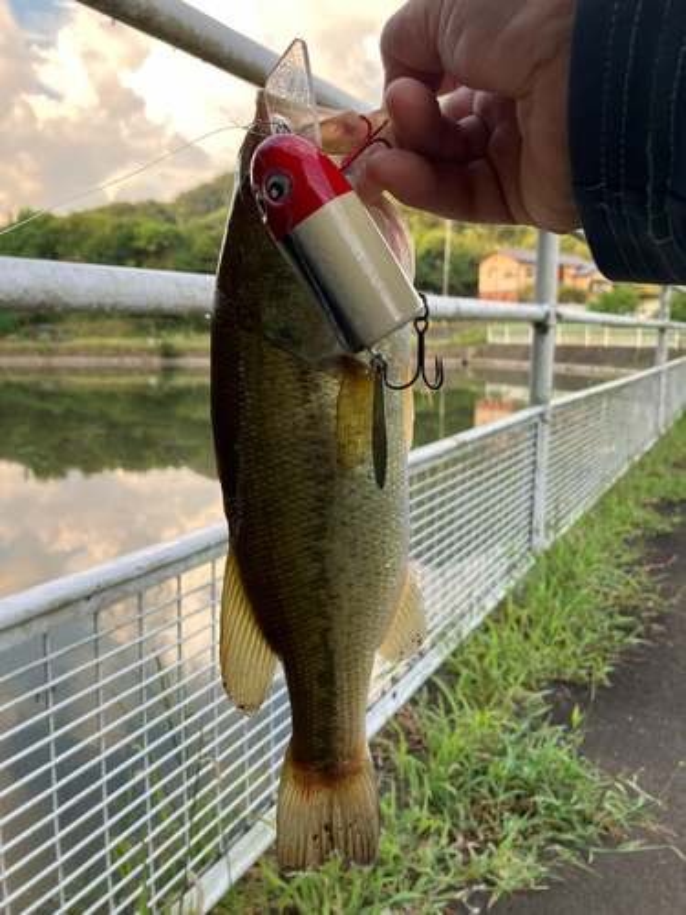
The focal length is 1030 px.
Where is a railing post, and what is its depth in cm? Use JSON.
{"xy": [544, 376], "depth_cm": 349.3}
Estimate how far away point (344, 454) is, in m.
1.033
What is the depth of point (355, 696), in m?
1.165
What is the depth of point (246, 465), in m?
1.037
